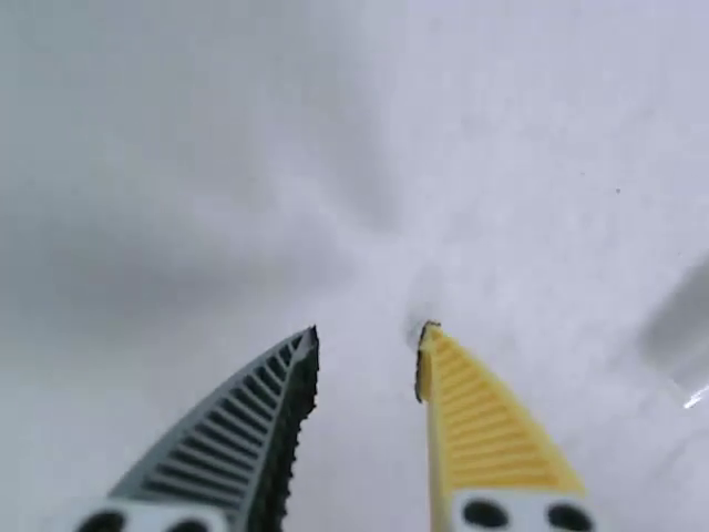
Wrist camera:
The spot at pixel (x=230, y=147) sits 6.9 in from the camera.
The distance separating the spot at pixel (x=311, y=160) and the spot at pixel (x=515, y=232) is roughly 3.1 in.
Relative to the camera, the spot at pixel (x=334, y=80) sits at a depth of 6.5 in.
In the real scene, the spot at pixel (x=135, y=69) and the spot at pixel (x=334, y=80) are separated by 2.6 in, point to point.
In this image, the depth of the spot at pixel (x=95, y=295) is roughly 7.7 in.
Looking through the camera, the spot at pixel (x=515, y=232) is about 7.1 in away.
Looking through the camera, the spot at pixel (x=311, y=160) is about 6.9 in away.
Looking through the camera, the spot at pixel (x=135, y=69) is about 6.6 in away.
